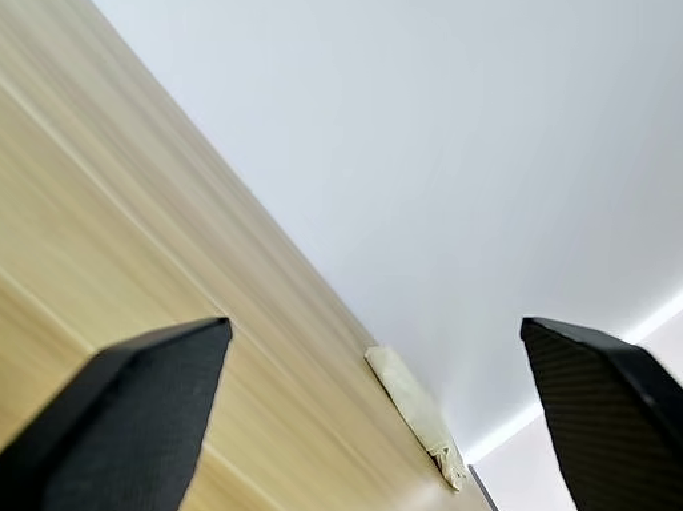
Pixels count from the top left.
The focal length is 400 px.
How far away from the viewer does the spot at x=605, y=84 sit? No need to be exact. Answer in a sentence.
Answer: In this image, the depth of the spot at x=605, y=84 is roughly 62 cm.
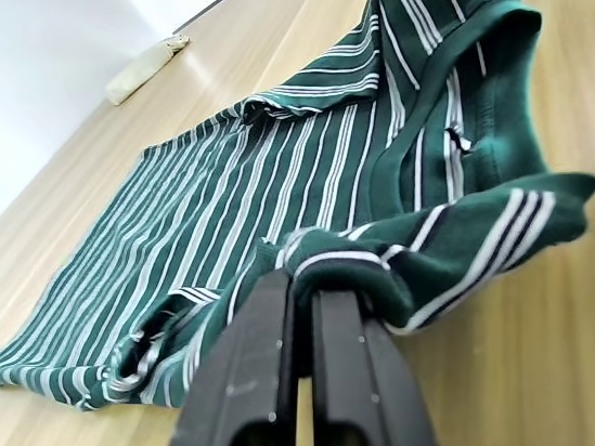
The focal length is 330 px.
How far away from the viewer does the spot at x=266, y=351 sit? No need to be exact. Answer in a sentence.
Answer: In this image, the depth of the spot at x=266, y=351 is roughly 6 cm.
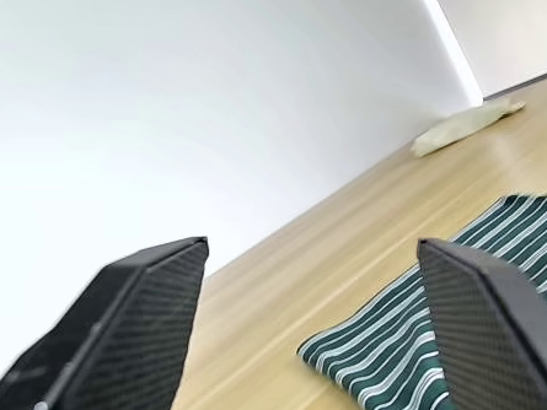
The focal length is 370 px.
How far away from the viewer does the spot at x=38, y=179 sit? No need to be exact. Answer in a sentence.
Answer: In this image, the depth of the spot at x=38, y=179 is roughly 62 cm.
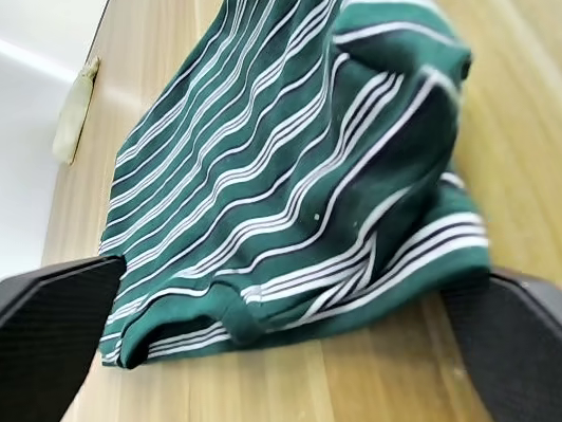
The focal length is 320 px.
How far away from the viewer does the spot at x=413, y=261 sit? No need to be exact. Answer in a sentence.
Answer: In this image, the depth of the spot at x=413, y=261 is roughly 9 cm.
